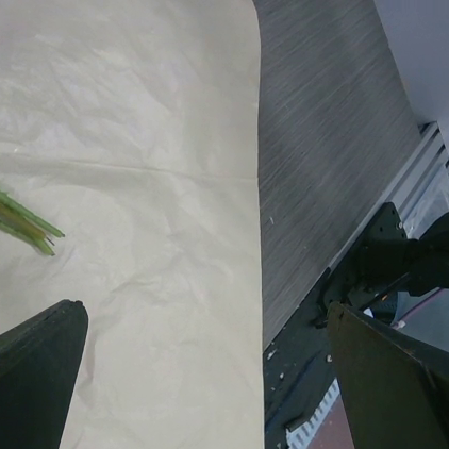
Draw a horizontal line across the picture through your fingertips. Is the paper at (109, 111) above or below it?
above
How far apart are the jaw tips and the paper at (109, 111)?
22.7 centimetres
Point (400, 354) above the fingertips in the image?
no
